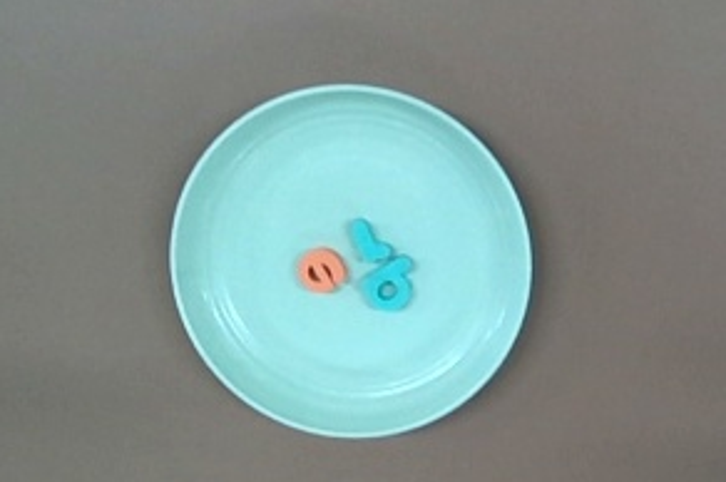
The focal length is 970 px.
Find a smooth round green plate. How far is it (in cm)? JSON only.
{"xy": [324, 157], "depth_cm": 53.5}
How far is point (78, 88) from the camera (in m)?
0.536
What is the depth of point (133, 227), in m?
0.552
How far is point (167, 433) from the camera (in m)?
0.578
